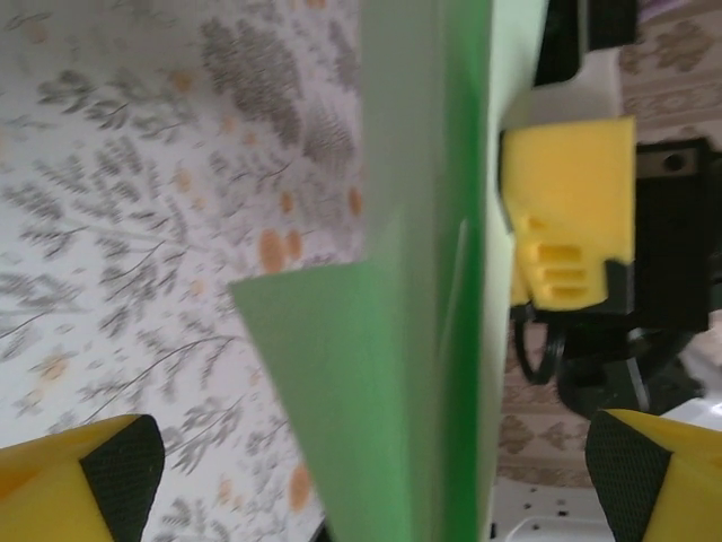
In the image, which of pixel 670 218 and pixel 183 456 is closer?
pixel 670 218

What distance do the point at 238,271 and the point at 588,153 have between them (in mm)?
267

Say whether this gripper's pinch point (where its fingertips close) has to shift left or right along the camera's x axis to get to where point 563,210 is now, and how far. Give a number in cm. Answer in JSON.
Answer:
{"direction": "right", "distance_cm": 4.1}

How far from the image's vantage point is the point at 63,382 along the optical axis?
0.192 meters

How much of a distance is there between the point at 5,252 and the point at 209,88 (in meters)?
0.178

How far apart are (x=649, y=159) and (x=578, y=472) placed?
2.118 ft

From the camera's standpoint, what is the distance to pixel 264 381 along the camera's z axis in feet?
1.115

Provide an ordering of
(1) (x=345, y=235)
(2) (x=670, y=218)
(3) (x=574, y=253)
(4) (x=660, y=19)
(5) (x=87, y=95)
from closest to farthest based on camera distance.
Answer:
1. (3) (x=574, y=253)
2. (2) (x=670, y=218)
3. (5) (x=87, y=95)
4. (1) (x=345, y=235)
5. (4) (x=660, y=19)

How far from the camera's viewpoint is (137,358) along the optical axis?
9.05 inches

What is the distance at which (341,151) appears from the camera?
0.532m

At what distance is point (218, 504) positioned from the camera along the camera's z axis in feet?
0.917

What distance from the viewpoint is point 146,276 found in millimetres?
239

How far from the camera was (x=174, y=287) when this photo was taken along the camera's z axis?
0.259 m

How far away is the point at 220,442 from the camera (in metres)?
0.286

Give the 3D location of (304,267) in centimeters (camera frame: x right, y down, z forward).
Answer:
(-5.7, -0.4, 41.6)

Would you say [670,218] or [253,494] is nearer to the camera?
[670,218]

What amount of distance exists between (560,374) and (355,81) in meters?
0.494

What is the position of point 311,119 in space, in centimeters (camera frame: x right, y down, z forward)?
(-5.5, -15.9, 45.7)

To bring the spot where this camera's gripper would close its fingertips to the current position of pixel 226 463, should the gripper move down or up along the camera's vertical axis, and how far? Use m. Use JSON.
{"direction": "down", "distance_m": 0.093}

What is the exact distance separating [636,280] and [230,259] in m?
0.249

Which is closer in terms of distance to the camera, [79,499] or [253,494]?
[79,499]

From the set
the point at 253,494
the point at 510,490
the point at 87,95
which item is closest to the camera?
the point at 87,95

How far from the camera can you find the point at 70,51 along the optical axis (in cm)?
20.7

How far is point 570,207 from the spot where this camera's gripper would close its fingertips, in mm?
64

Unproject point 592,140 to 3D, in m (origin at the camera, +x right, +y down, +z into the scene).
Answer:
(0.050, -0.029, 0.095)

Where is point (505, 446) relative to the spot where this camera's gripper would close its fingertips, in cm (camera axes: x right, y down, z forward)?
(21.9, 23.9, 59.1)
